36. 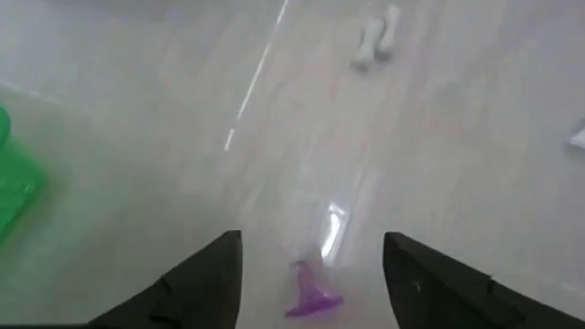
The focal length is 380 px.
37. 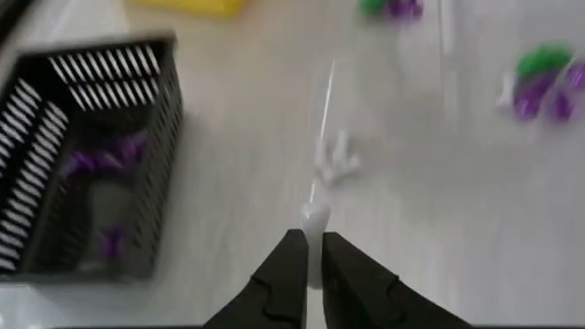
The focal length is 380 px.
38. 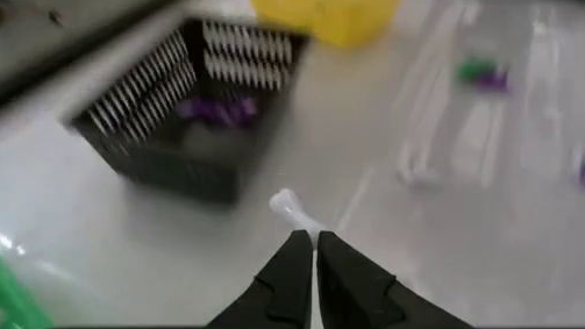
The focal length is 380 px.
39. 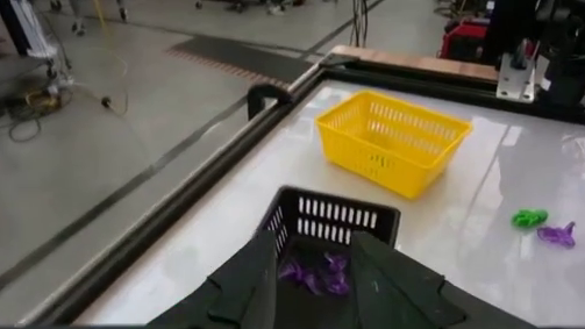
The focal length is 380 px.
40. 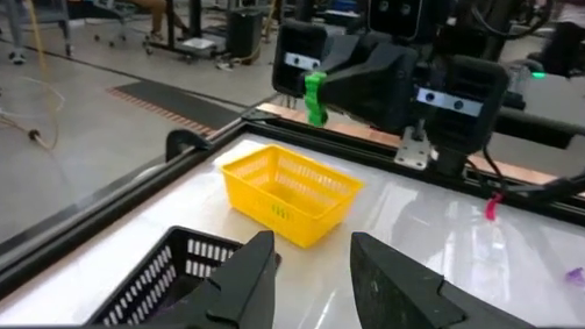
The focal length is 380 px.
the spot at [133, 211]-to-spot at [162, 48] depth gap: 4067 mm
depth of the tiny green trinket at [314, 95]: 236 mm
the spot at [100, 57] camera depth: 4046 mm
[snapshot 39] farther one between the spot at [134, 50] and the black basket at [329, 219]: the spot at [134, 50]
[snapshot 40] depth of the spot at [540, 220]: 560 mm
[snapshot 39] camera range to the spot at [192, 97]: 2565 mm
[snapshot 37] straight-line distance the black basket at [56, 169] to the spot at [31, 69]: 67 mm
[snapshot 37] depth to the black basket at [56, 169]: 250 mm
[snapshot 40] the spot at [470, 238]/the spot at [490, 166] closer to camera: the spot at [470, 238]
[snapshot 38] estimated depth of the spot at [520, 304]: 198 mm
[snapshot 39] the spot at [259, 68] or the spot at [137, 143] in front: the spot at [137, 143]
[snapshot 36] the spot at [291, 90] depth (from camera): 174 mm
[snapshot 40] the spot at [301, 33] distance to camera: 318 mm
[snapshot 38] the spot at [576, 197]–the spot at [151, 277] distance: 273 mm
